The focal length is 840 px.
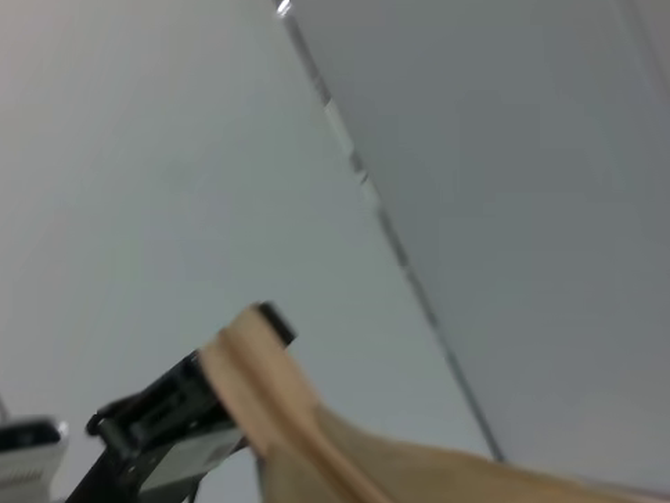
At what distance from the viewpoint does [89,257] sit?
809mm

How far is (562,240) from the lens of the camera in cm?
68.3

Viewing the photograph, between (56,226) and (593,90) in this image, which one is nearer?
(593,90)

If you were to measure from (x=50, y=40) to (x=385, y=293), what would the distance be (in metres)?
0.418

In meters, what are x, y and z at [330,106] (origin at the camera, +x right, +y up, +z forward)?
(-0.005, 0.153, 0.883)

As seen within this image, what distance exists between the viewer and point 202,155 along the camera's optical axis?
2.764 ft

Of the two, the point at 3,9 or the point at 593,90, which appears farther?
the point at 3,9

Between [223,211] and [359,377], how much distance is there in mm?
227

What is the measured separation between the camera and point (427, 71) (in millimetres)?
723

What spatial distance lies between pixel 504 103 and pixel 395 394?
1.207 feet

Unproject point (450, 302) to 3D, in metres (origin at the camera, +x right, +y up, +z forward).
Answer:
(0.121, -0.053, 0.874)

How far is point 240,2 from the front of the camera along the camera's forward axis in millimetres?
856

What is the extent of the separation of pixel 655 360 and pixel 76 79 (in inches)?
22.67

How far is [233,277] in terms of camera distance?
0.850 m

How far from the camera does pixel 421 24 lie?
0.700m

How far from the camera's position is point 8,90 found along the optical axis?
0.790 metres

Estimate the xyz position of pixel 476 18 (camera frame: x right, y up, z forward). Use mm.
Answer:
(107, 176, 641)

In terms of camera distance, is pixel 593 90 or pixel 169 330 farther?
pixel 169 330

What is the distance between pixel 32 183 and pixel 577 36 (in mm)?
508

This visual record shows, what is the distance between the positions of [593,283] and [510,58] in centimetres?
19.1

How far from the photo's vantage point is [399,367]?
35.56 inches
